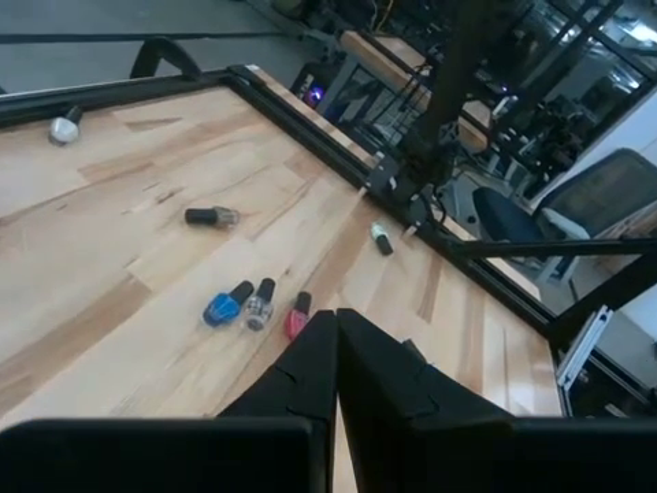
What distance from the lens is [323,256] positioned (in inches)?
22.40

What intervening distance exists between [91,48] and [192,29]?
122.9 cm

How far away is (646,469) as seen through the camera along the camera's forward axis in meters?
0.04

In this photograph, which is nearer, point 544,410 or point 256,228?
point 256,228

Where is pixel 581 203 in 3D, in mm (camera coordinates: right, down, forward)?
(1422, -243, 2593)

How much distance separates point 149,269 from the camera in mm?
392

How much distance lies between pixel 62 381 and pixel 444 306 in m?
0.51

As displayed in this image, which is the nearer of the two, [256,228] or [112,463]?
[112,463]

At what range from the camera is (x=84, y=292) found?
33.8 cm

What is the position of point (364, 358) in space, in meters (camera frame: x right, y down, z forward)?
(0.006, 0.020, 0.078)

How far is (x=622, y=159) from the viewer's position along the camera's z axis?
100.97 inches

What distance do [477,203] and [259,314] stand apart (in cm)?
235.5

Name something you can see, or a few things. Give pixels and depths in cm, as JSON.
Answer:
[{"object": "blue bottle", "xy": [223, 308], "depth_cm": 39.4}]

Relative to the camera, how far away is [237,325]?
406 millimetres

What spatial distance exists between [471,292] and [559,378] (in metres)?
0.18

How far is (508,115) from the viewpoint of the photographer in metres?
2.94

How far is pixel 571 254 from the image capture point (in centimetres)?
72.5

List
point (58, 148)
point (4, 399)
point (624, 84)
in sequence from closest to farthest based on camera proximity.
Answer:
point (4, 399) → point (58, 148) → point (624, 84)
